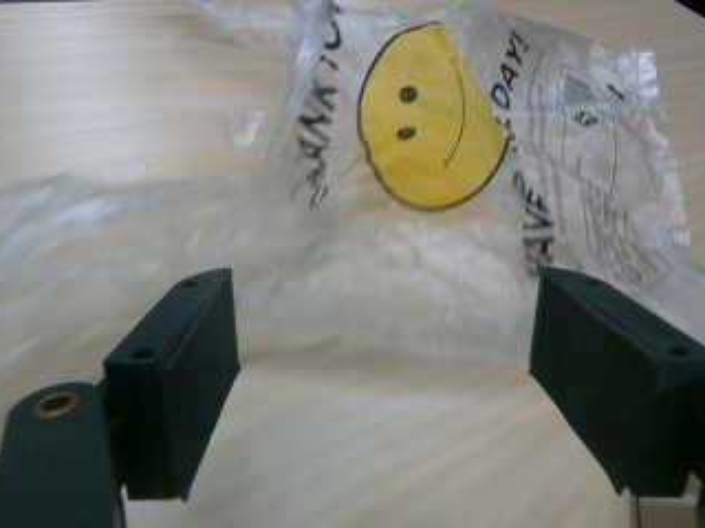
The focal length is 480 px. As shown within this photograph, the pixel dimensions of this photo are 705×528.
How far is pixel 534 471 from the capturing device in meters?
0.153

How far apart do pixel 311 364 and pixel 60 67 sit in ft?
0.640

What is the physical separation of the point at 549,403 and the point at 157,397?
5.68 inches

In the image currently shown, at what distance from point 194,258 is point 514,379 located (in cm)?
12.4

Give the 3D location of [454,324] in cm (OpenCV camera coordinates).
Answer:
(3.8, 2.3, 18.0)

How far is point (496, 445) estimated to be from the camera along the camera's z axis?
6.13 inches

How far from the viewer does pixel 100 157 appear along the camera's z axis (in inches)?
7.81

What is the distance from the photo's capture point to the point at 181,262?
6.84 inches

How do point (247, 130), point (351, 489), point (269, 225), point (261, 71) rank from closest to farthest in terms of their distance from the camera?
1. point (351, 489)
2. point (269, 225)
3. point (247, 130)
4. point (261, 71)

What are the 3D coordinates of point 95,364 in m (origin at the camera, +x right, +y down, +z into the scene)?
(-0.079, 0.031, 0.145)

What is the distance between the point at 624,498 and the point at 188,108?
0.777ft

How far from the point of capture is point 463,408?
161 mm

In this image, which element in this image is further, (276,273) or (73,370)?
(276,273)

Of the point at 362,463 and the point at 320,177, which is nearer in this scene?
the point at 362,463

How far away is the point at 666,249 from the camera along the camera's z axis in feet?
0.769

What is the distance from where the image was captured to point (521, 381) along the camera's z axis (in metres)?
0.172

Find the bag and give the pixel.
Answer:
[454,141]

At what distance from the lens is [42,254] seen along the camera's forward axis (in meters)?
0.165
